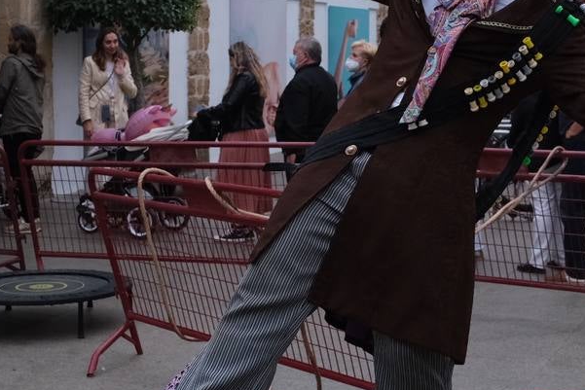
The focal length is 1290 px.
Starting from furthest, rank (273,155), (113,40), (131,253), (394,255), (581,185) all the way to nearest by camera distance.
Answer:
(273,155)
(113,40)
(581,185)
(131,253)
(394,255)

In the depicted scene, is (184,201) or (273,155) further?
(273,155)

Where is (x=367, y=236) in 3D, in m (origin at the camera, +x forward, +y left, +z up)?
(3.42, -0.20, -0.11)

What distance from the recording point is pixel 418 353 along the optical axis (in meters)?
3.51

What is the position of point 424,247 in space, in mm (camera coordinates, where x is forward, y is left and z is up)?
(3400, -350, -139)

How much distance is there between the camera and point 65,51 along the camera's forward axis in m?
13.2

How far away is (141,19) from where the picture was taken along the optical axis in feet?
41.7

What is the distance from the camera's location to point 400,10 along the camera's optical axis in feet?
12.0

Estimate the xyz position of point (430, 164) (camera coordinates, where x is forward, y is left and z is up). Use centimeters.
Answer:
(343, -37, 8)

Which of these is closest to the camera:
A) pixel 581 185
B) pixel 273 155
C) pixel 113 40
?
pixel 581 185

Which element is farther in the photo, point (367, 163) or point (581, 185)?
point (581, 185)

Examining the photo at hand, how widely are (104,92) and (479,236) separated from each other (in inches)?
180

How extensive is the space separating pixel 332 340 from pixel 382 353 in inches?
78.7

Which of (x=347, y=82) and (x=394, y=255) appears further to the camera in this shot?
(x=347, y=82)

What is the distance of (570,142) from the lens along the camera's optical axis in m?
10.3

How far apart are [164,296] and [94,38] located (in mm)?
7569

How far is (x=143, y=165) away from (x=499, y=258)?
270cm

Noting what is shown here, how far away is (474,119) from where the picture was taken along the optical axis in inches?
138

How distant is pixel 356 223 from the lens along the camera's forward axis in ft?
11.2

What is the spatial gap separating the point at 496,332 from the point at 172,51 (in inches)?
323

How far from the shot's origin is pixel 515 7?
138 inches

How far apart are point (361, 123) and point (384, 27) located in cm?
47

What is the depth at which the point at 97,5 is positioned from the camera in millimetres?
12379
